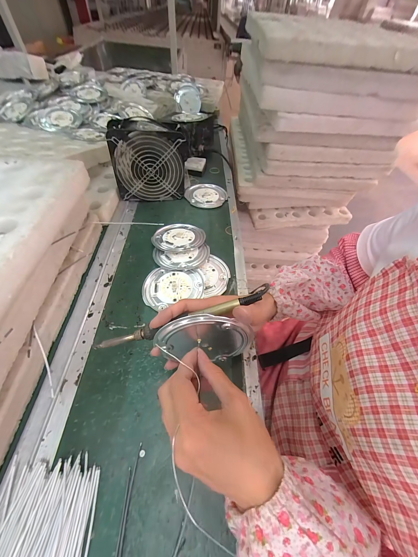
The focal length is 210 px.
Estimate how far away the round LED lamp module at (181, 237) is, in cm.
44.0
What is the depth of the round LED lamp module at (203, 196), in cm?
55.0
